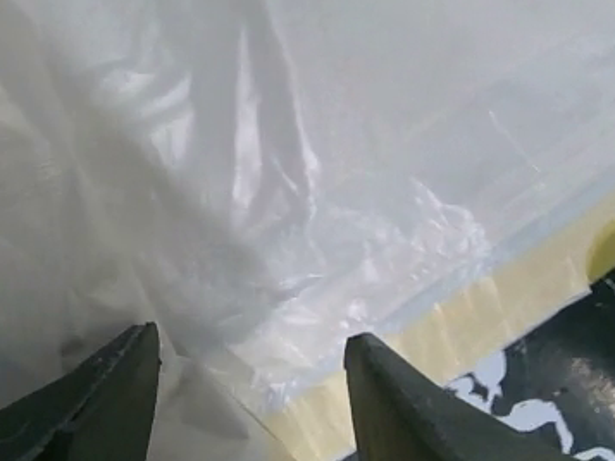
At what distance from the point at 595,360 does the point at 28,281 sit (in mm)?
190

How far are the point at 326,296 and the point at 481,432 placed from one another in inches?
4.23

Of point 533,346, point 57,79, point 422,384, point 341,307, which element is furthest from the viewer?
point 533,346

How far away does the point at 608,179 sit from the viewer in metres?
0.227

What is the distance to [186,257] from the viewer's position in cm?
17.6

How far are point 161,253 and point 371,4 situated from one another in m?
0.087

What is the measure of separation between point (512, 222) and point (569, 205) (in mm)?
22

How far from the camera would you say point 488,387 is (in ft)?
0.736

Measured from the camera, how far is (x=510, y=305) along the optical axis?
8.70 inches

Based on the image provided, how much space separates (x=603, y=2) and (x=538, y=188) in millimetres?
59

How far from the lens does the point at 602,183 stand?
226 millimetres

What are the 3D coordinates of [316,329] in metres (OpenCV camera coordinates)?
(0.002, 0.029, 0.195)

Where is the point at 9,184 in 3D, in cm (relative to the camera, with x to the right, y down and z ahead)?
(-7.1, -1.1, 15.4)

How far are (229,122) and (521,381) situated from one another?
133 mm

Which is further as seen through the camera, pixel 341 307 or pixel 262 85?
pixel 341 307

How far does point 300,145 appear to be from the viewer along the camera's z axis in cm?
18.3

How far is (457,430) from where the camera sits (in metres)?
0.088

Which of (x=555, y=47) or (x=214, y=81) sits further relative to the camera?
(x=555, y=47)

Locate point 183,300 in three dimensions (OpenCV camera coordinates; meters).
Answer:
(-0.033, 0.019, 0.178)

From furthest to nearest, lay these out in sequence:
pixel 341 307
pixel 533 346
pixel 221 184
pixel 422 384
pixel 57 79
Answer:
pixel 533 346 → pixel 341 307 → pixel 221 184 → pixel 57 79 → pixel 422 384

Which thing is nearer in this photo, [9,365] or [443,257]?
[9,365]

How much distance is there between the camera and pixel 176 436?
0.175 m

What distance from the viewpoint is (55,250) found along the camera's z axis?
16.2cm
